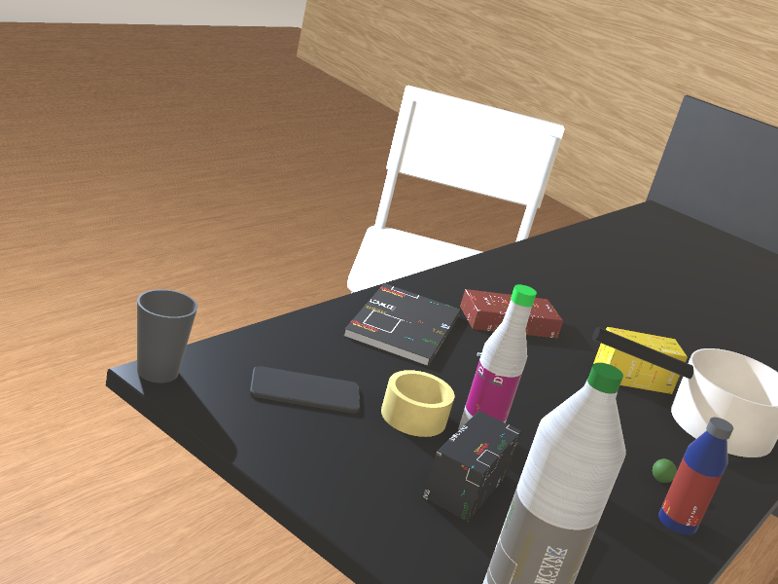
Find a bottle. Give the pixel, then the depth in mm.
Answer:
[502,361], 1250 mm

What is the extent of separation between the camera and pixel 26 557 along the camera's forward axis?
1.840m

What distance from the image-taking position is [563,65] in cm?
462.7

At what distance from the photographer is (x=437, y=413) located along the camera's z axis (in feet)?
4.213

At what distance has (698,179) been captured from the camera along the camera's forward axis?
8.303 ft

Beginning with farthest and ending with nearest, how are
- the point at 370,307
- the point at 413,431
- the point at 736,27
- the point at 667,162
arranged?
the point at 736,27 → the point at 667,162 → the point at 370,307 → the point at 413,431

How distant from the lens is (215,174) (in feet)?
13.011

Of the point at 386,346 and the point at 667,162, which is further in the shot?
the point at 667,162

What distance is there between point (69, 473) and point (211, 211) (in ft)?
5.481

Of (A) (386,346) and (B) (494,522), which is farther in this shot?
(A) (386,346)

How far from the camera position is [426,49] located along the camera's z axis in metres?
5.355

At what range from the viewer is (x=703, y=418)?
1451 mm

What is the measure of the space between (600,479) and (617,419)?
59mm

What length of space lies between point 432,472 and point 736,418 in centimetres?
54.3

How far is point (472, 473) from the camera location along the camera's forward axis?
1.127 metres

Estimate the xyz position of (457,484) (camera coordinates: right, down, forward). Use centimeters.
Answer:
(8.3, 23.2, 114.1)

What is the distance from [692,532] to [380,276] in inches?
46.34

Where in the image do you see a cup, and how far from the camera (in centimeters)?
(162, 333), 122.3 centimeters

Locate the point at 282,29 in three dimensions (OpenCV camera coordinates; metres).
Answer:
(-0.792, -1.949, 7.020)
